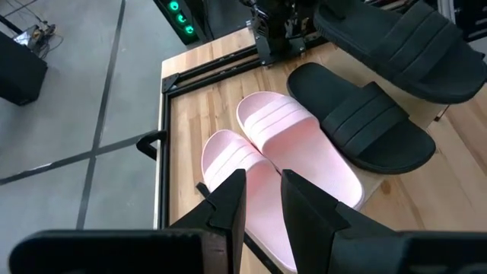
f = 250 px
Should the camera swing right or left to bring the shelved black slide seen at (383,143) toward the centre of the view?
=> Right.
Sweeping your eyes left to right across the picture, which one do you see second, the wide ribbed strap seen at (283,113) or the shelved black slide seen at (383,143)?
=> The shelved black slide.
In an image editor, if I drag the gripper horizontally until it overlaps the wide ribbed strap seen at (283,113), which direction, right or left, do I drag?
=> Right.
